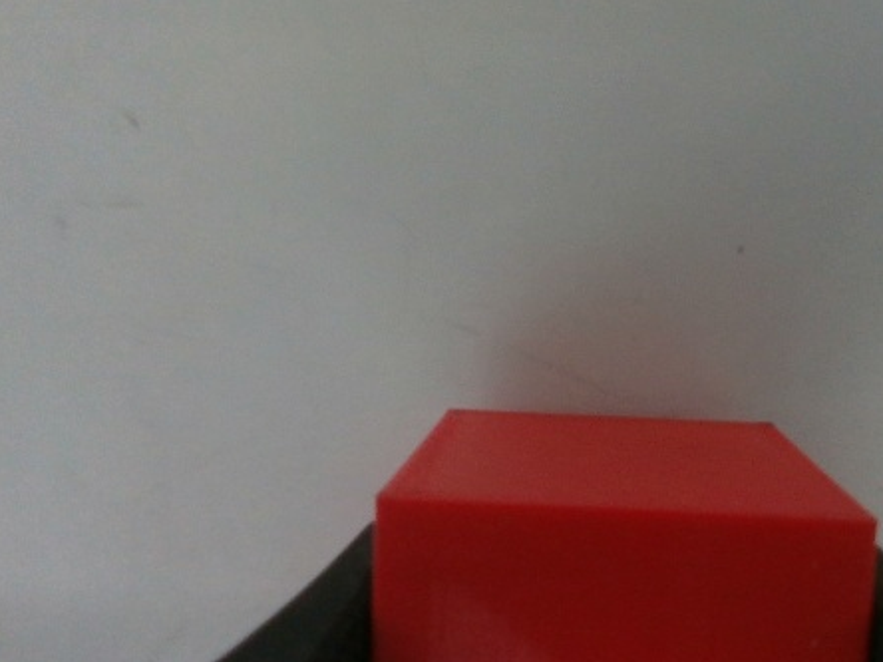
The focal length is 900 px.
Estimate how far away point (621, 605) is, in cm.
9.1
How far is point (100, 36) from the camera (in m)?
0.132
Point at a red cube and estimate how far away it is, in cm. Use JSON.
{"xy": [623, 559], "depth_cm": 9.0}
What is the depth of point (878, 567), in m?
0.103
